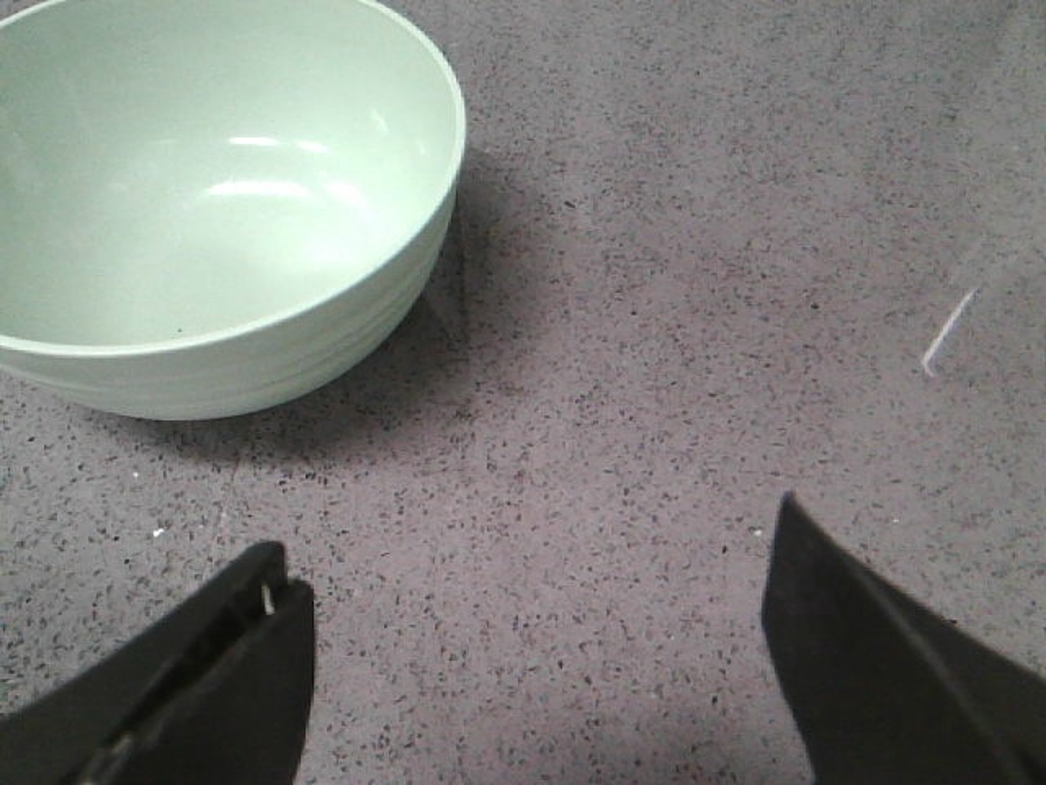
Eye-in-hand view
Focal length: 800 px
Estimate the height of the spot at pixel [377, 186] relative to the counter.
2.9 cm.
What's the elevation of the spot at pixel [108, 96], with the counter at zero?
5.8 cm.
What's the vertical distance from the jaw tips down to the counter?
16.3 cm.
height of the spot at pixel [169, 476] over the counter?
0.0 cm.
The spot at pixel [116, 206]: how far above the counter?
2.7 cm.
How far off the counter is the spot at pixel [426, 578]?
0.0 cm.
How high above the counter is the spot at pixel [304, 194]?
1.6 cm.
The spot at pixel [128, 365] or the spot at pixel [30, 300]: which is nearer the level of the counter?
The spot at pixel [30, 300].
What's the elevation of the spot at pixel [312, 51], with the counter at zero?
6.7 cm.
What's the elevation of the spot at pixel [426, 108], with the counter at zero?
7.6 cm.
